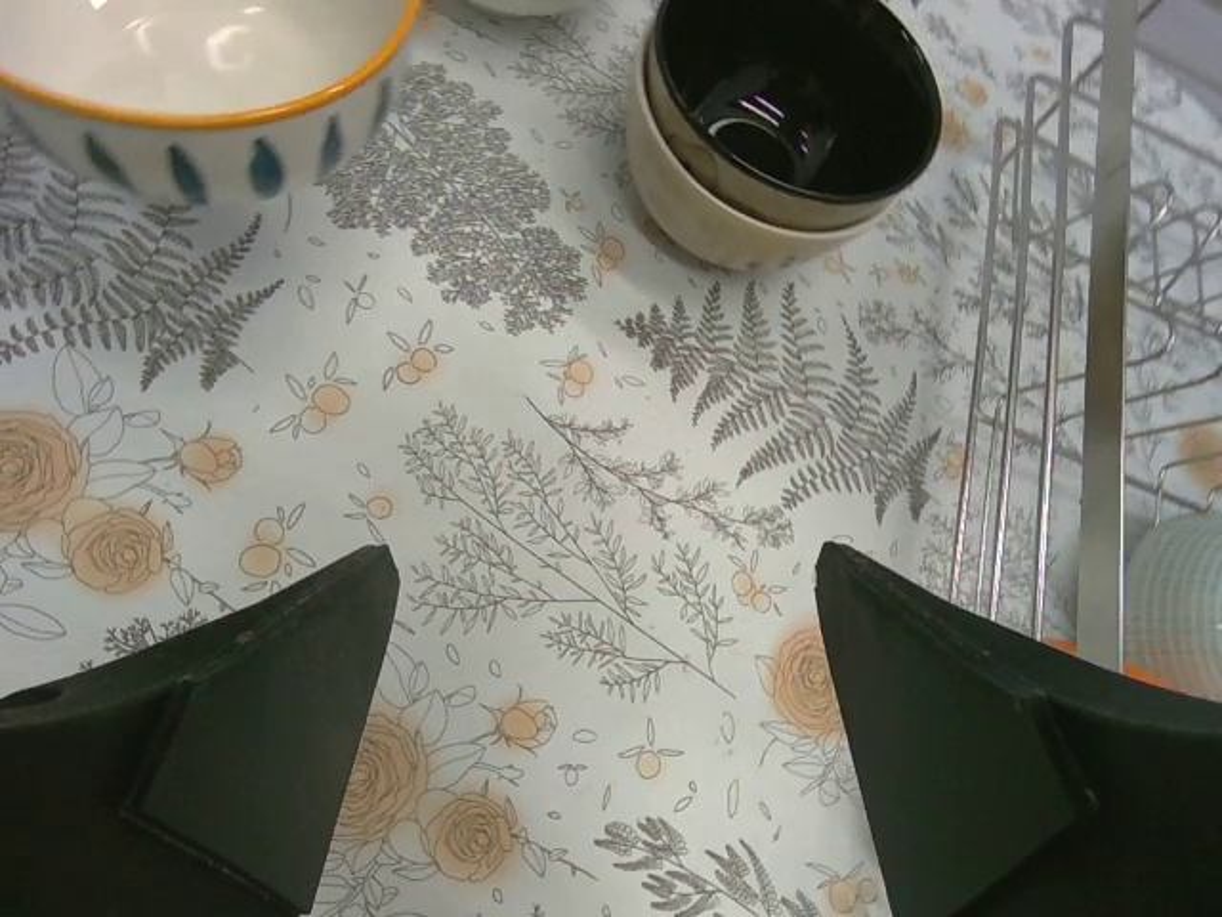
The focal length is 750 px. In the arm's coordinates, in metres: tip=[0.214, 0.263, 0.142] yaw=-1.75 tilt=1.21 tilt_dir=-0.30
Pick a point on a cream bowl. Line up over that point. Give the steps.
Cream bowl: pixel (701, 224)
Spot straight below the gripper: (502, 629)
Offset right in the image: about 0.059 m
Offset up in the image: about 0.144 m
Image right, in the arm's axes = (cos(yaw), sin(yaw)) = (cos(-1.75), sin(-1.75)) = (-0.178, -0.984)
Image up, in the arm's axes = (-sin(yaw), cos(yaw)) = (0.984, -0.178)
Move = offset right * image right + offset up * image up = 0.059 * (-0.178, -0.984) + 0.144 * (0.984, -0.178) = (0.131, -0.084) m
New position = tip + move = (0.214, 0.263) + (0.131, -0.084) = (0.345, 0.179) m
Distance to move = sqrt(0.131^2 + (-0.084)^2) = 0.156 m
Lined up to begin with (within 0.02 m)? 0.156 >= 0.02, so no
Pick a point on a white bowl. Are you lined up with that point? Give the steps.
White bowl: pixel (172, 100)
Spot straight below the gripper: (502, 629)
Offset right in the image: about -0.111 m
Offset up in the image: about 0.133 m
Image right, in the arm's axes = (cos(yaw), sin(yaw)) = (cos(-1.75), sin(-1.75)) = (-0.178, -0.984)
Image up, in the arm's axes = (-sin(yaw), cos(yaw)) = (0.984, -0.178)
Move = offset right * image right + offset up * image up = -0.111 * (-0.178, -0.984) + 0.133 * (0.984, -0.178) = (0.151, 0.086) m
New position = tip + move = (0.214, 0.263) + (0.151, 0.086) = (0.365, 0.349) m
Distance to move = sqrt(0.151^2 + 0.086^2) = 0.174 m
Lined up (within 0.02 m)? 0.174 >= 0.02, so no
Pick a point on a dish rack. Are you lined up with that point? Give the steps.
Dish rack: pixel (1121, 415)
Spot straight below the gripper: (502, 629)
Offset right in the image: about 0.163 m
Offset up in the image: about 0.055 m
Image right, in the arm's axes = (cos(yaw), sin(yaw)) = (cos(-1.75), sin(-1.75)) = (-0.178, -0.984)
Image up, in the arm's axes = (-sin(yaw), cos(yaw)) = (0.984, -0.178)
Move = offset right * image right + offset up * image up = 0.163 * (-0.178, -0.984) + 0.055 * (0.984, -0.178) = (0.025, -0.170) m
New position = tip + move = (0.214, 0.263) + (0.025, -0.170) = (0.239, 0.093) m
Distance to move = sqrt(0.025^2 + (-0.170)^2) = 0.172 m
Lined up (within 0.02 m)? 0.172 >= 0.02, so no
